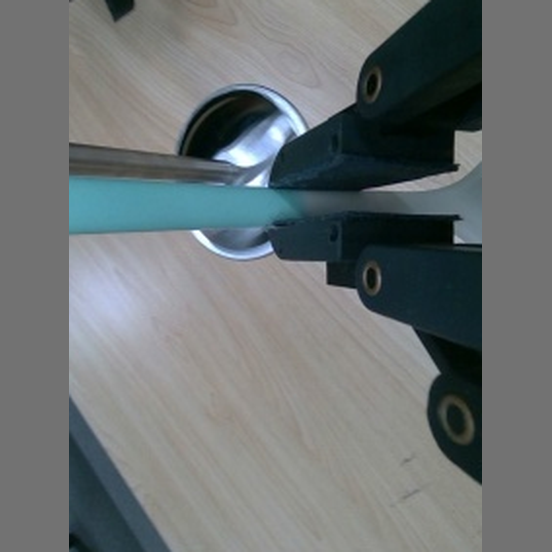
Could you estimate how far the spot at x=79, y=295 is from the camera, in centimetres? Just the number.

49.8

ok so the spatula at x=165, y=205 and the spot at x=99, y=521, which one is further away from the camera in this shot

spot at x=99, y=521

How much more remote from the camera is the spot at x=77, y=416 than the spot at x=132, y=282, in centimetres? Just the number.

125.5

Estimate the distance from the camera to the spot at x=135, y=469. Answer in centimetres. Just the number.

49.0

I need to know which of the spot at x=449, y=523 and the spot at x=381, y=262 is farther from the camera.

spot at x=449, y=523

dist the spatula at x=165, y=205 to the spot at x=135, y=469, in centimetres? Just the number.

48.7

